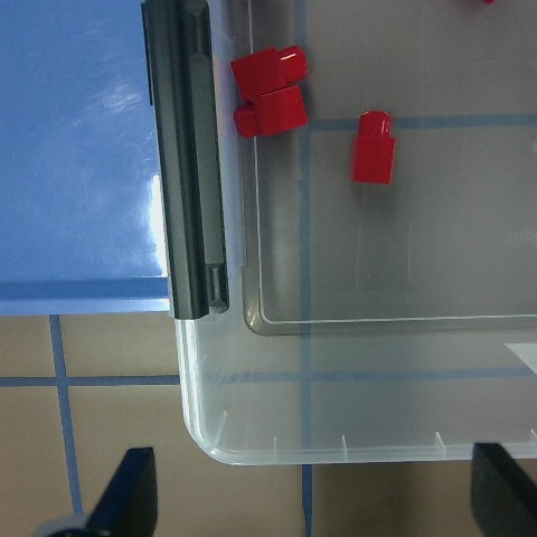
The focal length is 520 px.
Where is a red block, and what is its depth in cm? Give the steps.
Pixel: (373, 159)
Edges: (370, 183), (378, 111)
Size in pixels = √((378 - 370)² + (183 - 111)²) = 72 px
Physical size ≈ 5.9 cm
Depth = focal length × physical size / size in pixels = 520 × 5.9 / 72 = 42.6 cm
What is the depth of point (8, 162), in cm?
45.9
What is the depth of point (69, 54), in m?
0.438
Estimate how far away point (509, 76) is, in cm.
43.9
